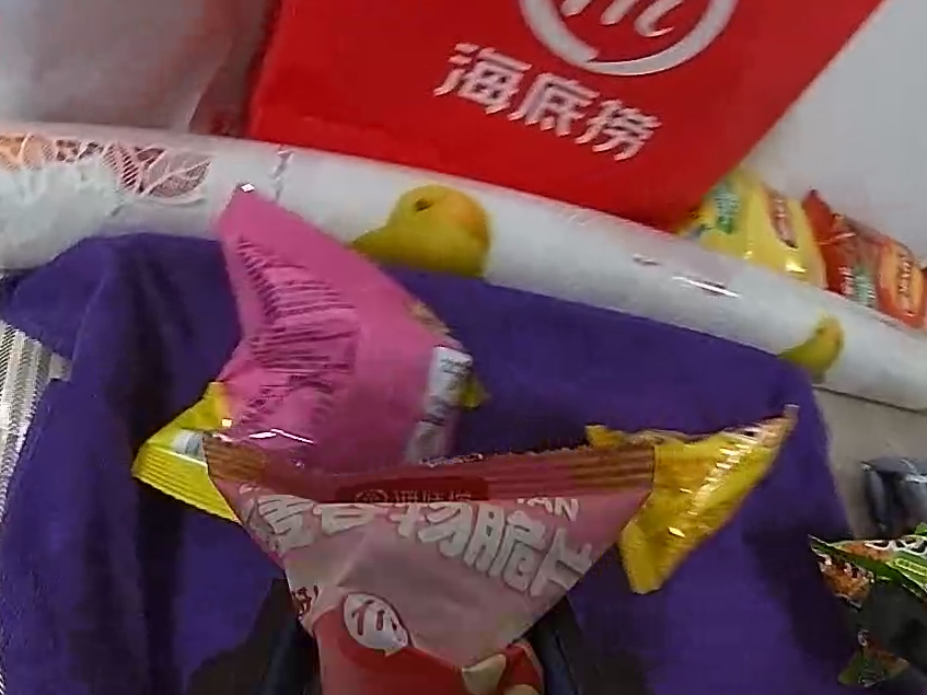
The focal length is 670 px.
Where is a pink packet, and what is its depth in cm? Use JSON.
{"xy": [345, 371], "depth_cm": 18.1}
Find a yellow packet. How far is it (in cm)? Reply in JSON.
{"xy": [703, 479], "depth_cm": 24.3}
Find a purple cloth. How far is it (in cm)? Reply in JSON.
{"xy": [119, 588], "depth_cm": 15.5}
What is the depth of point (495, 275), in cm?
25.0
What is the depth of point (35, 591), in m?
0.137
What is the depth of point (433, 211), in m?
0.227
